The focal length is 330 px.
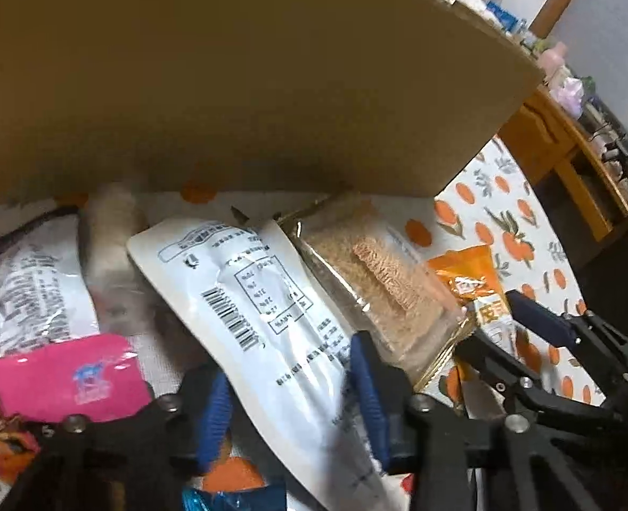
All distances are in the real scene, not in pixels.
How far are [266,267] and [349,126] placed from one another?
0.246 feet

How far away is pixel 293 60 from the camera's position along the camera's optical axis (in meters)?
0.10

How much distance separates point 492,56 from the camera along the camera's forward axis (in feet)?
0.36

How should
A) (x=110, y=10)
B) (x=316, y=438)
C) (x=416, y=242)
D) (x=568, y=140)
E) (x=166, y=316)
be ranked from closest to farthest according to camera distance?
(x=110, y=10), (x=316, y=438), (x=166, y=316), (x=416, y=242), (x=568, y=140)

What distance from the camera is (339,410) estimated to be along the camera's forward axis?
0.355 ft

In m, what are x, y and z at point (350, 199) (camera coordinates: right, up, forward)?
(0.019, 0.029, 0.167)

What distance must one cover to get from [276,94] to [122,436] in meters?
0.12

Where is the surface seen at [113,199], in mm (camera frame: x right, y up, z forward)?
(-91, 25, 127)

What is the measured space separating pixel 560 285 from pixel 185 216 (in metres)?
0.31

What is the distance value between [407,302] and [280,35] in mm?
120

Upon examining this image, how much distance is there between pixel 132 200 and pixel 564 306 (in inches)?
13.01

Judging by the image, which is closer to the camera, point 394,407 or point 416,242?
point 394,407

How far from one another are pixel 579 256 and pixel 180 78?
1573 millimetres

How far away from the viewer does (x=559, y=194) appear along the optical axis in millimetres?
1117

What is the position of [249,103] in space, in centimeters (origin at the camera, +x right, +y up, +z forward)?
(-2.5, 6.0, 11.7)

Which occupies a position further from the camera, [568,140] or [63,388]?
[568,140]

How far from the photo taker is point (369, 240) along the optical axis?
15.5 centimetres

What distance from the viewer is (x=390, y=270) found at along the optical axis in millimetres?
149

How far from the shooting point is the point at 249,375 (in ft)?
0.33

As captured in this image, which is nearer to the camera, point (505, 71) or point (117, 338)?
point (117, 338)

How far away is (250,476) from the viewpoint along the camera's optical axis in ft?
0.34

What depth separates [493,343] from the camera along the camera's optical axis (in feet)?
0.48

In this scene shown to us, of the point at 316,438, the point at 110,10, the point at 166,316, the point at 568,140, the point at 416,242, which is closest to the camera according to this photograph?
the point at 110,10
